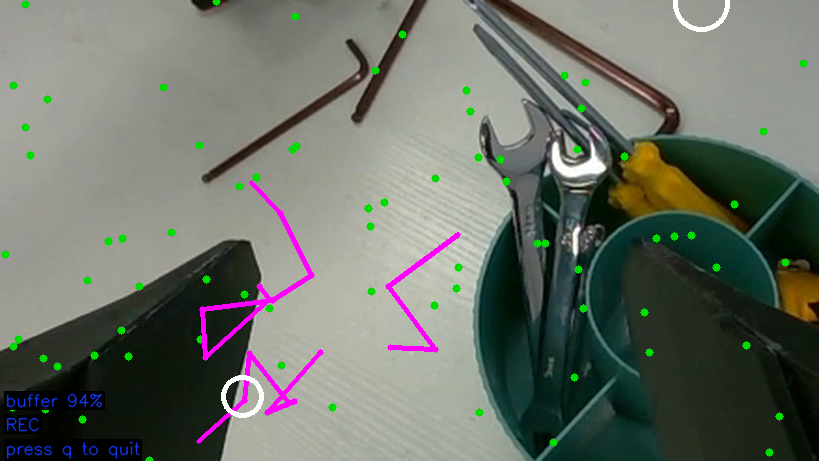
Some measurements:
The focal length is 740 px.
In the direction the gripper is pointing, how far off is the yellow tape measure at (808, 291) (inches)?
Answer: 2.3in
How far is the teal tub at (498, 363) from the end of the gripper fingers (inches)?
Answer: 6.4in
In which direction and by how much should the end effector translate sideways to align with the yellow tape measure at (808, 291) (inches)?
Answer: Right 5.4in
